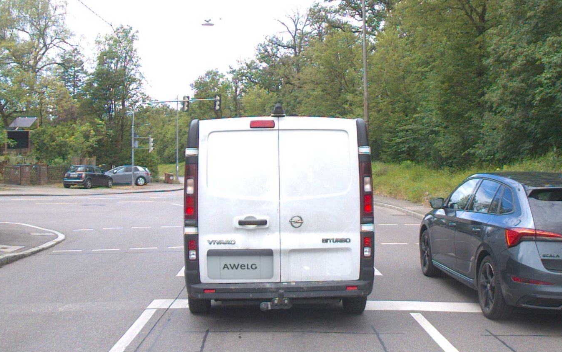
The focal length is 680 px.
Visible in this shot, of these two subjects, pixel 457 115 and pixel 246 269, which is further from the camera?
pixel 457 115

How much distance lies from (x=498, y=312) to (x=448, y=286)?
1.81 m

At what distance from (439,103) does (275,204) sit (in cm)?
2596

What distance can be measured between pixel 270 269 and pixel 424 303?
92.6 inches

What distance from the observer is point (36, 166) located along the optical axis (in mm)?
42592

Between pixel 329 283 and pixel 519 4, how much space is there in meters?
18.5

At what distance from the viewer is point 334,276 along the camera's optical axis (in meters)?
6.09

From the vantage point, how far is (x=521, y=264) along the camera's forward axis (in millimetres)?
6282

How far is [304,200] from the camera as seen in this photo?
608 centimetres

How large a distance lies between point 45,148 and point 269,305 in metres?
45.3

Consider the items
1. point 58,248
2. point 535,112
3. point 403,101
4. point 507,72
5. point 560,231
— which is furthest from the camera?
point 403,101

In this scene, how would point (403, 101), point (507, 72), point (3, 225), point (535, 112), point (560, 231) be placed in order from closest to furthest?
1. point (560, 231)
2. point (3, 225)
3. point (535, 112)
4. point (507, 72)
5. point (403, 101)

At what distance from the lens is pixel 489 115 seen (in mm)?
23792

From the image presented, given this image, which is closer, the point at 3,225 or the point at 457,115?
the point at 3,225

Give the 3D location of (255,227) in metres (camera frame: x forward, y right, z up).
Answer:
(6.07, -0.23, -0.44)

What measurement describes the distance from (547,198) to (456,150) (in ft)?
93.7

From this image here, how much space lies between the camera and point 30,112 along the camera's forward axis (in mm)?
53638

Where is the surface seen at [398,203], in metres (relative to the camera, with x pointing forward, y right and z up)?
(24.39, 4.25, -0.93)

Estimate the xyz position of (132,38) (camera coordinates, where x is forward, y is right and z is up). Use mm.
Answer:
(62986, -13871, 12243)

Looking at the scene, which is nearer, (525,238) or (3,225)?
(525,238)

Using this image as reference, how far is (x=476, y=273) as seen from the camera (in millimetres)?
7446

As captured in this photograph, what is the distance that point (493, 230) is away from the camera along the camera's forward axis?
690 cm

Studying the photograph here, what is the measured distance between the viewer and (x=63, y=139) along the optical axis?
46.1 meters
